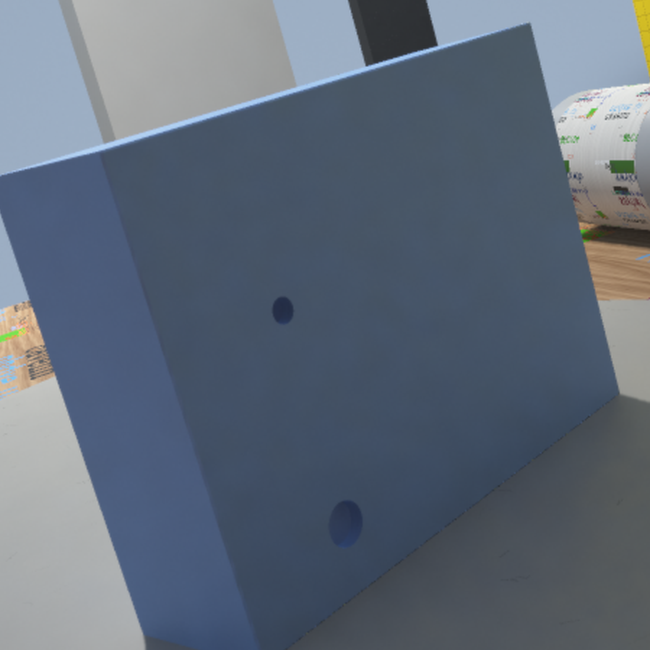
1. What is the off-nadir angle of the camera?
78 deg
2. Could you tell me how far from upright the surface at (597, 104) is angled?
63 deg
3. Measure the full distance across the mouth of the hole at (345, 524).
0.01 m
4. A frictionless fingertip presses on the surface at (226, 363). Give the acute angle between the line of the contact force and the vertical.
90 deg
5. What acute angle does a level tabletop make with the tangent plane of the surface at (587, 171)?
85 deg
